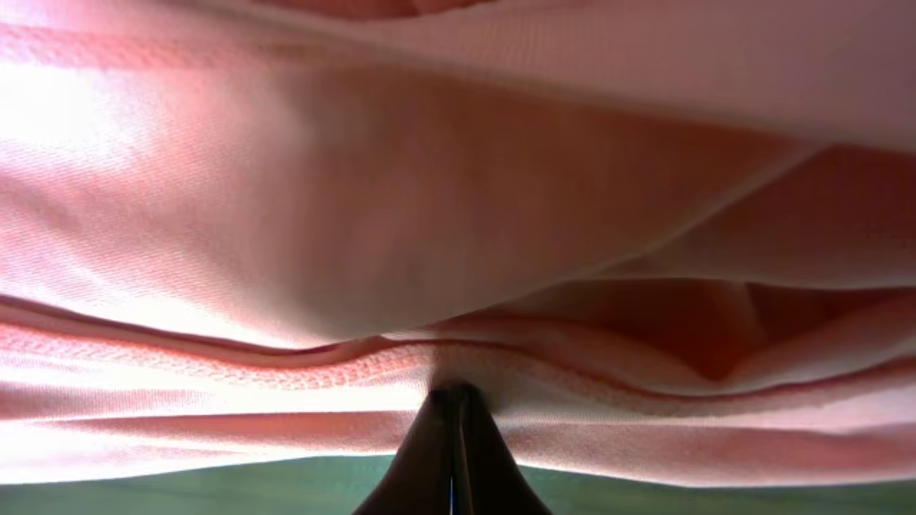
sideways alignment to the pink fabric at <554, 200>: 2 centimeters to the right
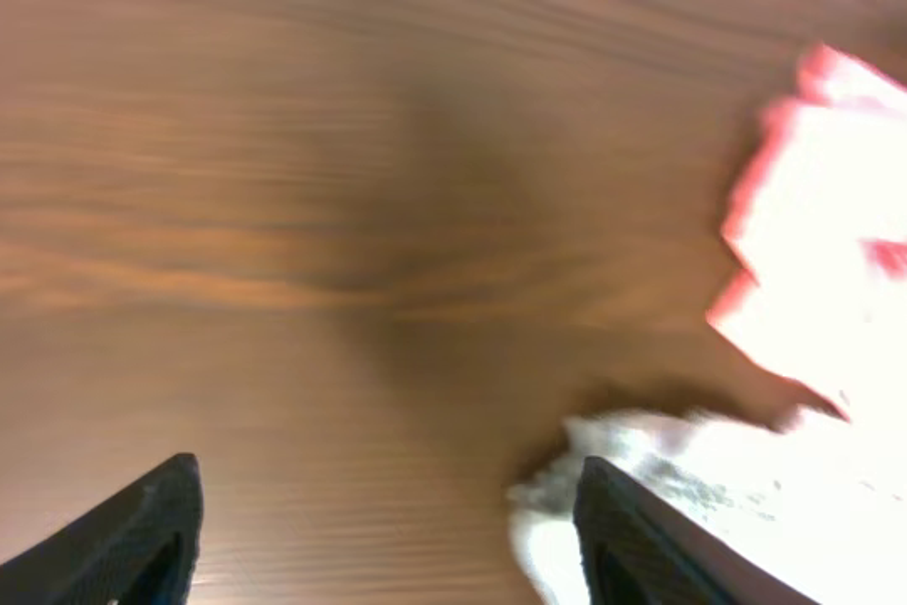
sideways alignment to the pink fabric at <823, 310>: 29 centimeters to the right
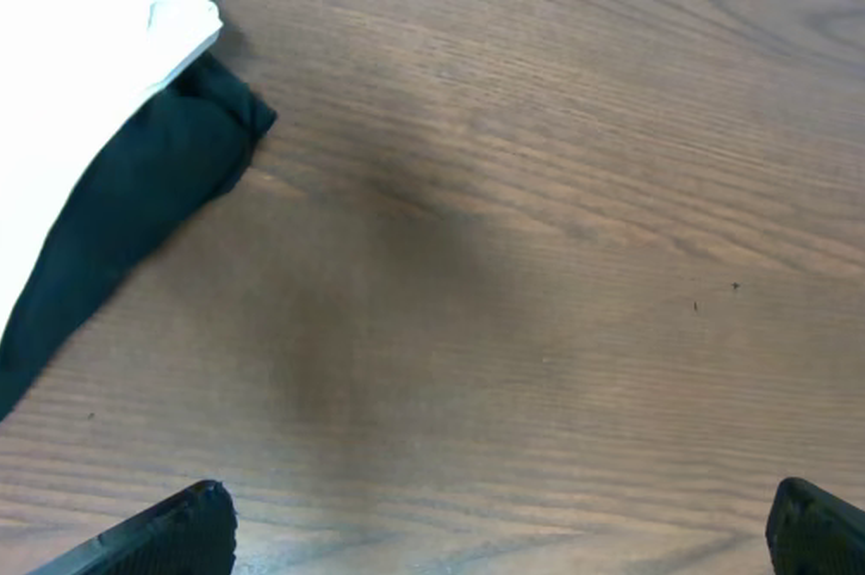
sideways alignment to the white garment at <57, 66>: 18 centimeters to the left
